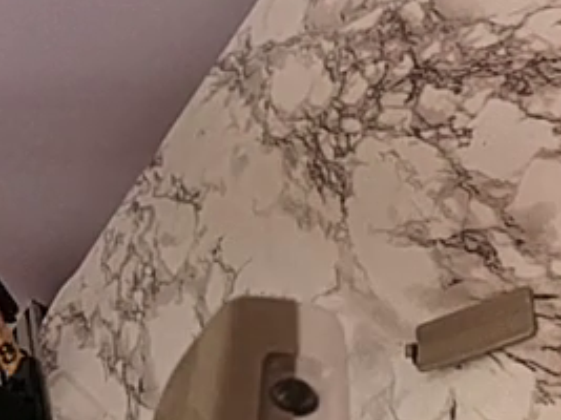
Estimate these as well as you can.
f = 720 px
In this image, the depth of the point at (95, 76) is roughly 76.4 cm.
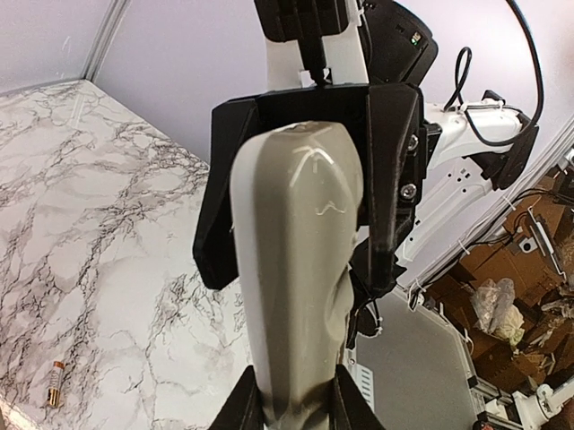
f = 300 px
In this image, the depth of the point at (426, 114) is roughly 26.7 cm.
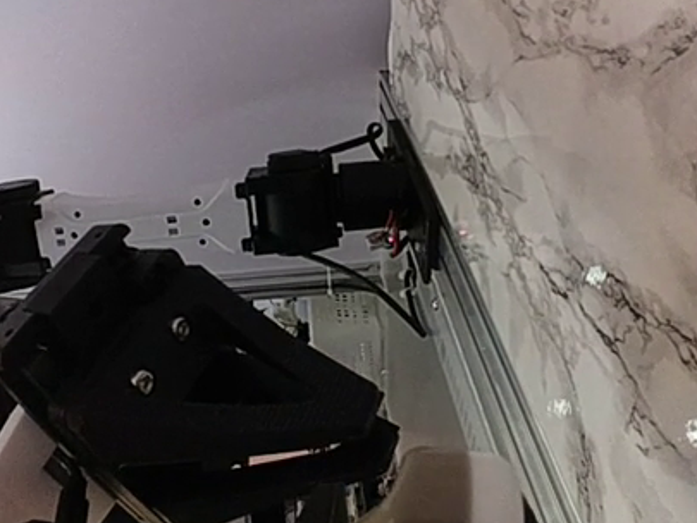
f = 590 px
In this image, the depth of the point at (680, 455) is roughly 14.8 cm.
